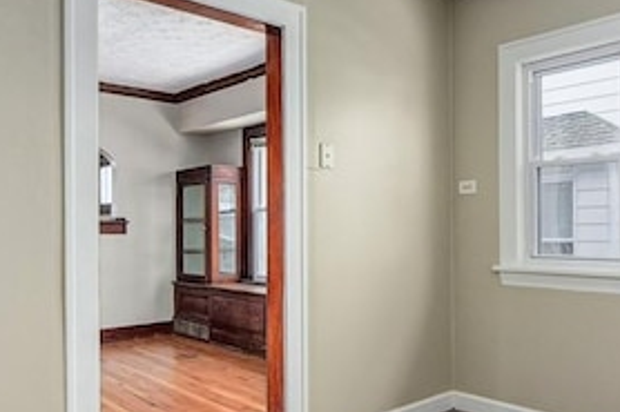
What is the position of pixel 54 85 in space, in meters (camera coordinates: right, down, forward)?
(-0.85, -0.40, 2.16)

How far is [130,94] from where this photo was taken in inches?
246

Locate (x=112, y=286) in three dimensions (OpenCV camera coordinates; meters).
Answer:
(-1.91, 0.81, 6.12)

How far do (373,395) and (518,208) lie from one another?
129cm

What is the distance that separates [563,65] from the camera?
10.2 ft

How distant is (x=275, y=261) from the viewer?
2.85 m

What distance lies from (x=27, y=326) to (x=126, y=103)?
449 centimetres

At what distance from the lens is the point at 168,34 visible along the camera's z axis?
452 centimetres

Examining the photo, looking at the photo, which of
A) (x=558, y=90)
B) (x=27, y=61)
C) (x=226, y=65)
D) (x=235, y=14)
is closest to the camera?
(x=27, y=61)

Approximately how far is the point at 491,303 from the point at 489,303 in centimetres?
1

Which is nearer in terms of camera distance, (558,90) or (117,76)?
(558,90)

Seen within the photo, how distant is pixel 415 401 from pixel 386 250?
892 mm

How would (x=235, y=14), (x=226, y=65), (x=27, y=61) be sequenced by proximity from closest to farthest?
(x=27, y=61)
(x=235, y=14)
(x=226, y=65)

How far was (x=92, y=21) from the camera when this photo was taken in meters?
2.26

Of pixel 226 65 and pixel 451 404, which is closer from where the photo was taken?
pixel 451 404

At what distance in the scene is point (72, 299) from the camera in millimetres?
2155

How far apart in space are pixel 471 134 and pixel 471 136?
0.04 feet

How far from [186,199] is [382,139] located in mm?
3667

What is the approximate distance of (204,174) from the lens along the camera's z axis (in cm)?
617

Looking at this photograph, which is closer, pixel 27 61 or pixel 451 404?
pixel 27 61

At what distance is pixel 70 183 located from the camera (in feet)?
7.08

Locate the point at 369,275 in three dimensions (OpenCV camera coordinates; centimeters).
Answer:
(33, 37, 313)

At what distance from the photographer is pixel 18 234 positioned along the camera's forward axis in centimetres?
207
